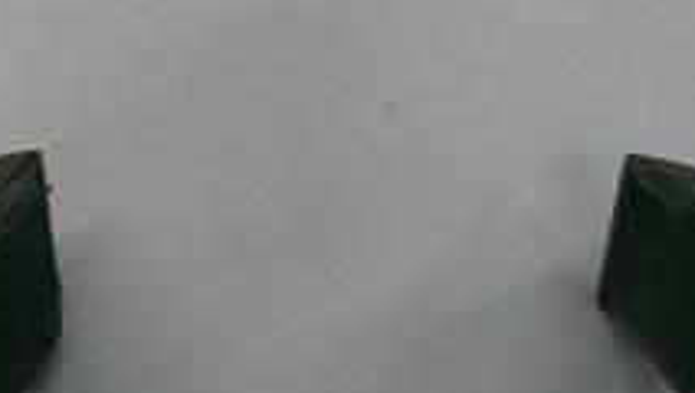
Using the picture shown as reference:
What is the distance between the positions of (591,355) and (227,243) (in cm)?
5.4

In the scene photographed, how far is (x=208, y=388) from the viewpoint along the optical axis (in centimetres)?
9.5

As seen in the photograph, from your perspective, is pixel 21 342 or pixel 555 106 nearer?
pixel 21 342

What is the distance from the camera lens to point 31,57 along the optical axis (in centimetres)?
11.6

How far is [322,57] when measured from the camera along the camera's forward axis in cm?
12.2

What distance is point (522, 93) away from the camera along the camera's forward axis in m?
0.123

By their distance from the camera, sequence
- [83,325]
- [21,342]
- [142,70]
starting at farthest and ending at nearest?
1. [142,70]
2. [83,325]
3. [21,342]

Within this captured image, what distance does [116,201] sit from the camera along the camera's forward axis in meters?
0.106

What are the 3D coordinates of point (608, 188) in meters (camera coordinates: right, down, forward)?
(0.041, -0.001, 0.116)

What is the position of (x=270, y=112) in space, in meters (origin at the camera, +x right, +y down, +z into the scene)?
(-0.013, -0.014, 0.116)

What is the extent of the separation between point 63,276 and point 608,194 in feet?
0.277

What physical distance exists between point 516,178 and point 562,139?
1.1 centimetres

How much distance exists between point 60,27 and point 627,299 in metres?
0.099

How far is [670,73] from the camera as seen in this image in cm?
12.8

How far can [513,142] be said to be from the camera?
0.388ft

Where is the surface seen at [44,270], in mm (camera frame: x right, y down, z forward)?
(-37, 9, 84)

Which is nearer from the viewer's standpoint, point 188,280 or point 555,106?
point 188,280

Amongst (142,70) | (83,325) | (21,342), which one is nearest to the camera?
(21,342)

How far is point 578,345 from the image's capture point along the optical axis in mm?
104

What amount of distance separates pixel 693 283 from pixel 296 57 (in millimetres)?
72

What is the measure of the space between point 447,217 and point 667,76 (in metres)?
0.049

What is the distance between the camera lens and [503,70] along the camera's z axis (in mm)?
125
